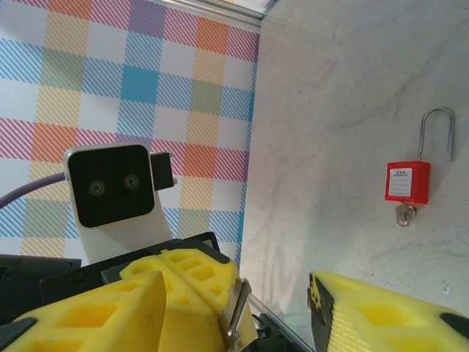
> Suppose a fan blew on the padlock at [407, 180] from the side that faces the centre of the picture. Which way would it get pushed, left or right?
right
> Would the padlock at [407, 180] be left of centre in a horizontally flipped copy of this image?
yes
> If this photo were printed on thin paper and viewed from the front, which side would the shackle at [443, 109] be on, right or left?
right
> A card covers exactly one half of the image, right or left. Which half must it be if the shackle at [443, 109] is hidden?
right
